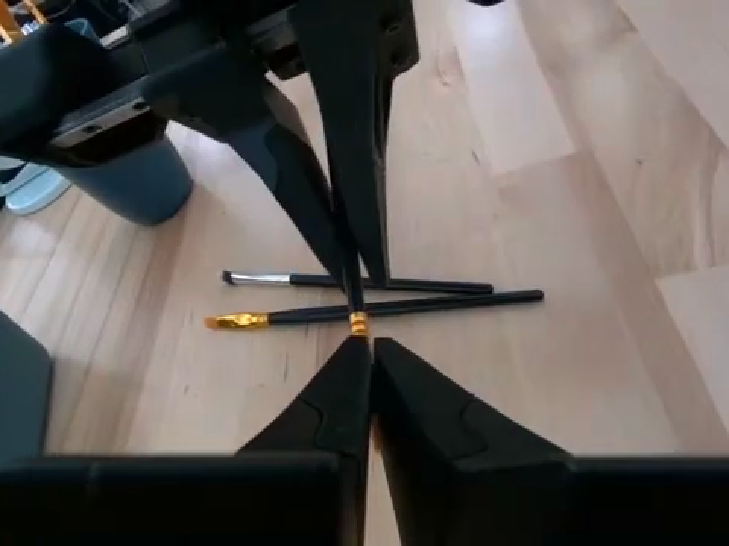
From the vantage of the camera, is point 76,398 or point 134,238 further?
point 134,238

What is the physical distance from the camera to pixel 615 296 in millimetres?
196

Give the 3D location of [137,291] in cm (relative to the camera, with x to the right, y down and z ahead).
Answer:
(-15.1, 1.3, 31.5)

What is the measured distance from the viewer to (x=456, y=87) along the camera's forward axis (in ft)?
1.018

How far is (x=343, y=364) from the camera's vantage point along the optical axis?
0.292ft

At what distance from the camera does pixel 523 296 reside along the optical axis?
20.8 centimetres

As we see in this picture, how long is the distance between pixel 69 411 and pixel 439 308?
22.2 cm

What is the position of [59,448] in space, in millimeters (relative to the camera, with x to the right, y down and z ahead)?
(-170, 98, 259)

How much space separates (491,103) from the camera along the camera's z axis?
28.8cm

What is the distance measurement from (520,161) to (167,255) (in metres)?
0.228

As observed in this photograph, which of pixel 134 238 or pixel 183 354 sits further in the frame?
pixel 134 238

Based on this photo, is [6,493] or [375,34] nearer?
[6,493]

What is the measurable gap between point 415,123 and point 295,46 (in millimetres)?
159

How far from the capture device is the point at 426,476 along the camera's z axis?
0.068m

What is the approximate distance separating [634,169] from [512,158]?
5.5 centimetres

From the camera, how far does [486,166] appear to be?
0.262m

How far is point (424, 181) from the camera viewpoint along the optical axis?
0.895ft
